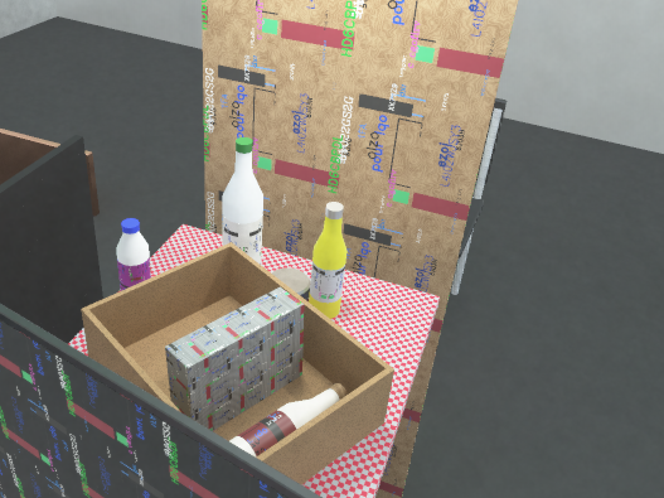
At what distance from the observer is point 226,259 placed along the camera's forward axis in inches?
49.54

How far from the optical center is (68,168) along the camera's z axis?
4.762 feet

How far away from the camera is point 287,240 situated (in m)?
1.593

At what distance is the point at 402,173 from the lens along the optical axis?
4.595 feet

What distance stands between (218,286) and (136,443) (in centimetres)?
75.0

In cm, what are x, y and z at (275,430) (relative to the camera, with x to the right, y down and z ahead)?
(-8.3, 26.0, 100.3)

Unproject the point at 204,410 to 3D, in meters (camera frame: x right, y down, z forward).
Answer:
(-0.189, 0.238, 1.022)

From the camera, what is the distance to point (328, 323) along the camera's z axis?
3.641ft

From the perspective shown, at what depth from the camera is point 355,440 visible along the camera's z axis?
42.07 inches

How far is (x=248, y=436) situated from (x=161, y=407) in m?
0.513

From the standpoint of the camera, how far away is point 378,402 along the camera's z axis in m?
1.060

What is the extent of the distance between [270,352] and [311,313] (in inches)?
4.00

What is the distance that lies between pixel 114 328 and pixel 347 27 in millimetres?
686

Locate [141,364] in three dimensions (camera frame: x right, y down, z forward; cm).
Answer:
(-32.1, 19.6, 115.5)

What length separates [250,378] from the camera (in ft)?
3.506

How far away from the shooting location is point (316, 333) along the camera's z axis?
114.5 centimetres
